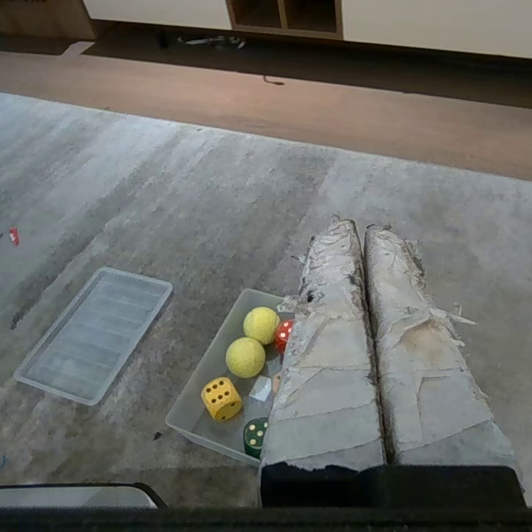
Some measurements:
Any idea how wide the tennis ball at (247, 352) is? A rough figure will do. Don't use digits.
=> Six centimetres.
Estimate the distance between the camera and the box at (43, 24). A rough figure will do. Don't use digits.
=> One hundred eighty-five centimetres.
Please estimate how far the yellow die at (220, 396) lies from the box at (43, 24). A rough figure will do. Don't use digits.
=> One hundred eighty-four centimetres.
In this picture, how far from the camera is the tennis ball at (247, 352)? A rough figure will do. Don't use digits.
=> Seventy-nine centimetres.
